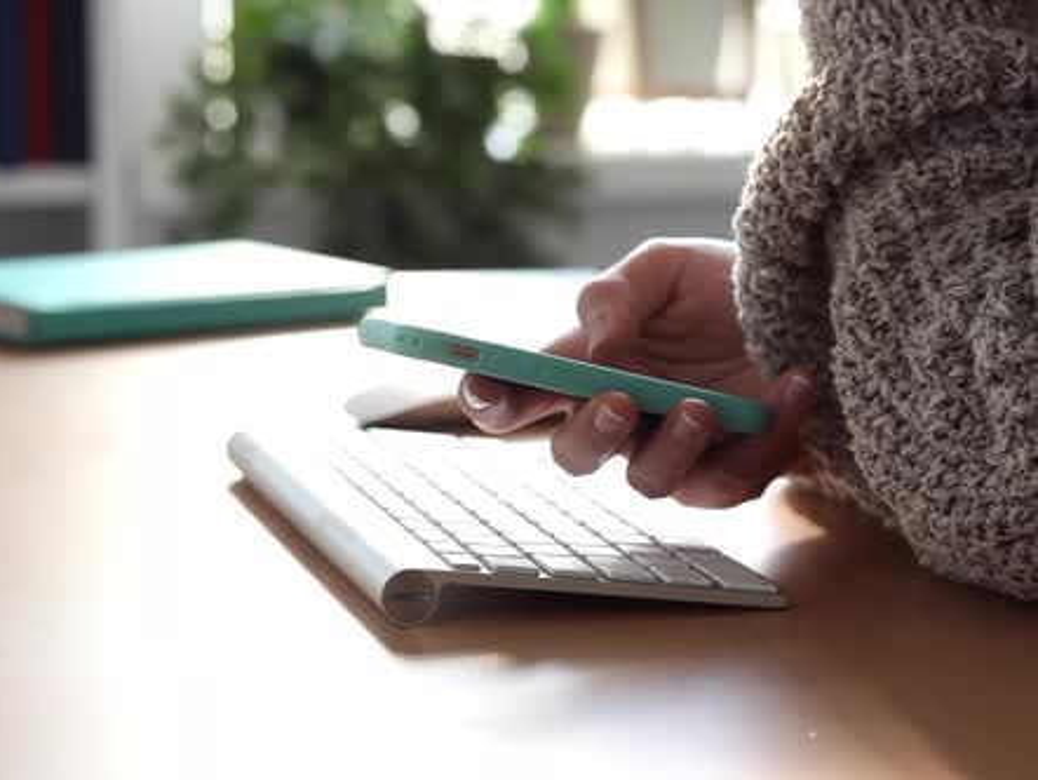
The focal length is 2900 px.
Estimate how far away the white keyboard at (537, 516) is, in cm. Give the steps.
Endpoints: (227, 447), (784, 603)
True size: about 19.1 cm
Apparent size = sqrt((784 - 227)^2 + (603 - 447)^2) = 578 px
Distance from the camera = focal length * true size / apparent size = 2900 * 19.1 / 578 = 95.8 cm
